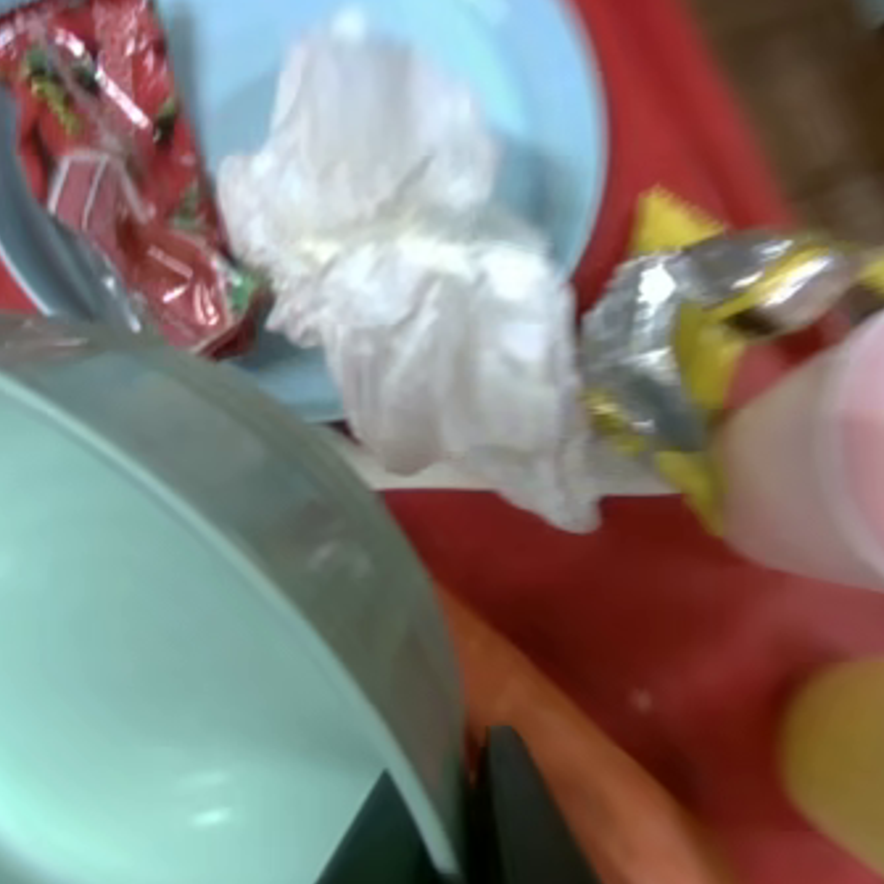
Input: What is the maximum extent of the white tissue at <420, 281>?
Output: 14.0 centimeters.
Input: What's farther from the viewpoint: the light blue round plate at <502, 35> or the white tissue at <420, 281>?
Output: The light blue round plate.
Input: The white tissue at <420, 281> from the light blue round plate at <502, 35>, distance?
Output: 11.8 centimeters.
